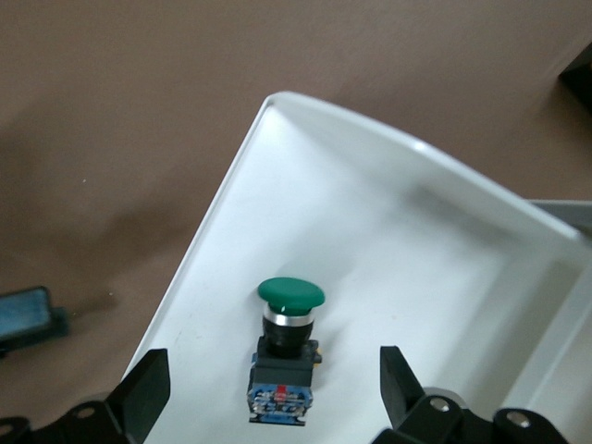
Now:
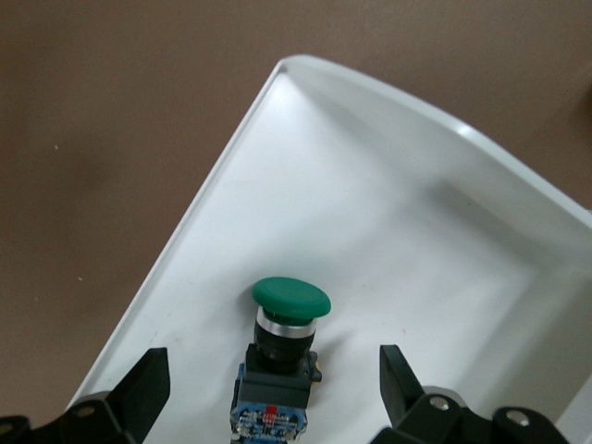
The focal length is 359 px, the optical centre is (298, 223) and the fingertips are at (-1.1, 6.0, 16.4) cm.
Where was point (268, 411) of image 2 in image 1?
[279, 390]
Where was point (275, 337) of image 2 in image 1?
[279, 327]
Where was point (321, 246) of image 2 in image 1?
[315, 249]
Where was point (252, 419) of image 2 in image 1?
[265, 398]
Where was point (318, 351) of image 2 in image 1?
[320, 340]
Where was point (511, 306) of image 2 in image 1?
[489, 289]
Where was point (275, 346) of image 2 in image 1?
[280, 335]
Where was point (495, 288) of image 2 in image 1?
[472, 273]
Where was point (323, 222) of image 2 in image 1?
[315, 228]
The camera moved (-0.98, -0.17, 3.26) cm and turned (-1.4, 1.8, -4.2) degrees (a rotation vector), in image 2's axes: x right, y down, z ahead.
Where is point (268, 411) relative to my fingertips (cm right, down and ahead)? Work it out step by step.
Same point in image 1: (279, 390)
Lens distortion: small
Corrected for the turn = (279, 390) rotated by (1.4, -1.8, 4.2) degrees = (256, 378)
Shift in y = 378 − 411 = -33 px
Pixels from centre = 378 − 223 = 155 px
Depth = (focal length × move down − pixels from centre × move ahead) ÷ shift = (359 × (-0.17) − 155 × 3.26) ÷ (-33) = (-61.03 − 505.3) ÷ (-33) = -566.33 ÷ (-33) = 17.2 cm
Right of the camera = (x − centre x) × depth ÷ focal length = (268 − 298) × 17.2 ÷ 359 = -1.4 cm
Down from the camera = (y − centre y) × depth ÷ focal length = (411 − 223) × 17.2 ÷ 359 = 9.0 cm
From the fingertips = (right, down, depth) − fingertips = (-1.4, 9.0, 17.2) − (-1.1, 6.0, 16.4) = (-0.3, 3.0, 0.8) cm
Would closing now pinch that exact spot? no
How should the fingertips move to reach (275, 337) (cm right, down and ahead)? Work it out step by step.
Same point in image 1: (279, 327)
Lens distortion: small
Corrected for the turn = (279, 327) rotated by (1.4, -1.8, 4.2) degrees = (261, 316)
Shift in y = 316 − 337 = -21 px
Pixels from centre = 316 − 223 = 93 px
Depth = (focal length × move down − pixels from centre × move ahead) ÷ shift = (359 × (-0.17) − 93 × 3.26) ÷ (-21) = (-61.03 − 303.18) ÷ (-21) = -364.21 ÷ (-21) = 17.3 cm
Right of the camera = (x − centre x) × depth ÷ focal length = (275 − 298) × 17.3 ÷ 359 = -1.1 cm
Down from the camera = (y − centre y) × depth ÷ focal length = (337 − 223) × 17.3 ÷ 359 = 5.5 cm
From the fingertips = (right, down, depth) − fingertips = (-1.1, 5.5, 17.3) − (-1.1, 6.0, 16.4) = (0.0, -0.5, 0.9) cm
Would closing now pinch that exact spot? maybe
